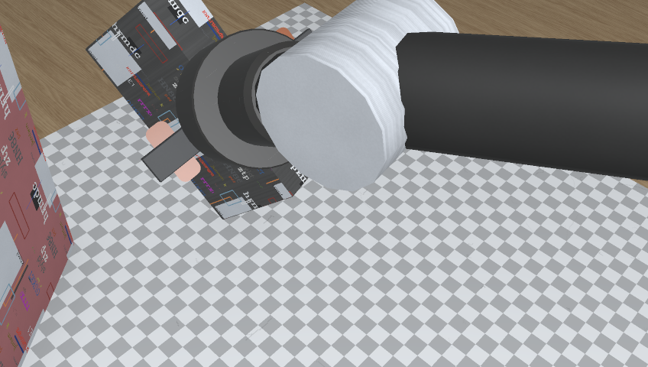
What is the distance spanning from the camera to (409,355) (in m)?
0.477

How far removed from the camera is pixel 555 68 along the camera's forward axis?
19.9 cm

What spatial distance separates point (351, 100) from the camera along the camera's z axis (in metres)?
0.210

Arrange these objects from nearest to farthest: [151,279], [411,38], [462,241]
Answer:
[411,38] → [151,279] → [462,241]

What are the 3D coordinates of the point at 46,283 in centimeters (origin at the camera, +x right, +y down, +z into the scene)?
(-19.9, 7.2, 48.5)

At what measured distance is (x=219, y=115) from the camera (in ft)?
1.153

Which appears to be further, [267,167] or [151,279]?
[151,279]

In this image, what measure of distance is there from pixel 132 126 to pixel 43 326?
0.217 metres

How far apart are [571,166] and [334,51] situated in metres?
0.081

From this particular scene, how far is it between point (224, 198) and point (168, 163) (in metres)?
0.124

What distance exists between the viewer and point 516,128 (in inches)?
8.03

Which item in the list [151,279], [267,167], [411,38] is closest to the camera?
[411,38]

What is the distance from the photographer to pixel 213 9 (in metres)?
2.434

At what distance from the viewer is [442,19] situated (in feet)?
0.778

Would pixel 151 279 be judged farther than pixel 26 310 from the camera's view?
Yes

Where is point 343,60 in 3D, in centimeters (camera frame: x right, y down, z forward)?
(0.6, -3.8, 21.0)

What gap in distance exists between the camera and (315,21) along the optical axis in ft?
2.535

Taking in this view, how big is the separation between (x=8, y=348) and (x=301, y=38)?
272mm

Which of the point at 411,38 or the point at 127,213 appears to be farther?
the point at 127,213

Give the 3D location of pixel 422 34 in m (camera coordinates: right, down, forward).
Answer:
(0.033, -0.049, 0.224)

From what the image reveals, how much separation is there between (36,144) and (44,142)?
174 millimetres

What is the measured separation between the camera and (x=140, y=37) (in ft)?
1.467

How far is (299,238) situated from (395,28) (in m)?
0.339
